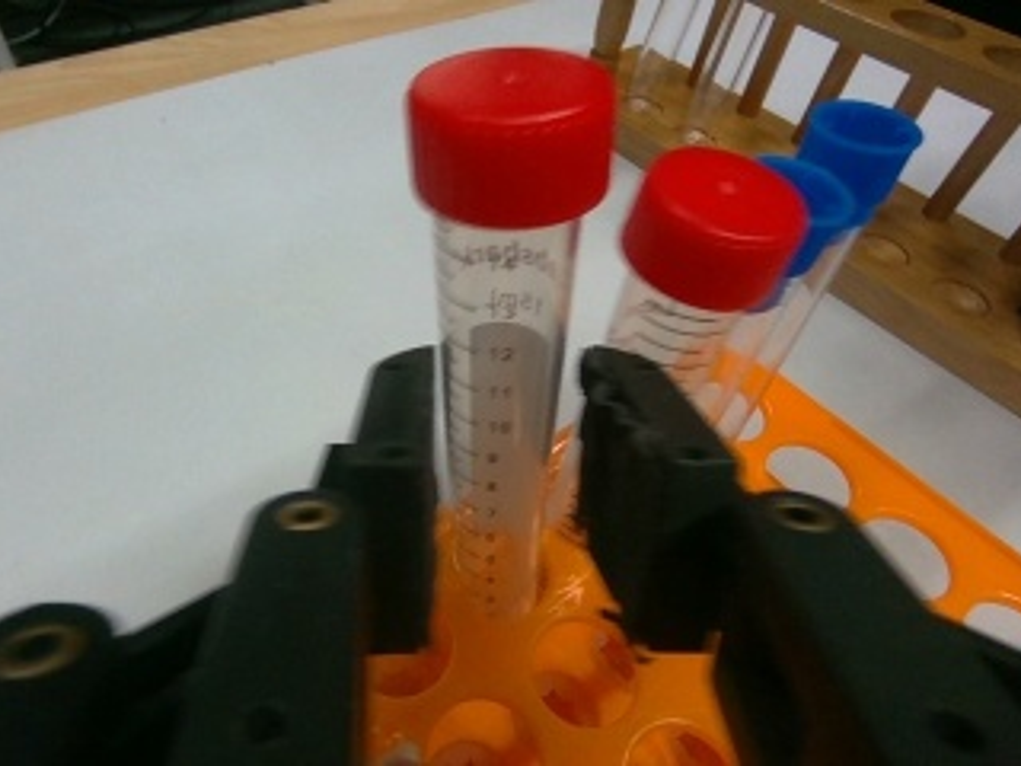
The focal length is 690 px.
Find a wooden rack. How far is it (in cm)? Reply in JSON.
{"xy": [1016, 323], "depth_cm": 23.2}
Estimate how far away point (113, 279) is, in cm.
24.0
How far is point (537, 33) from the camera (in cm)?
38.8
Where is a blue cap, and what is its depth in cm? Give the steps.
Pixel: (863, 138)
Edge pixels: (807, 126), (895, 178)
Span in pixels = √((895 - 807)² + (178 - 126)²) = 102 px
Physical span ≈ 1.5 cm
Depth = focal length × physical span / span in pixels = 690 × 1.5 / 102 = 10.1 cm
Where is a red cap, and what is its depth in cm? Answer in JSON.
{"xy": [508, 103], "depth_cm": 5.7}
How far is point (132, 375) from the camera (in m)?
0.214
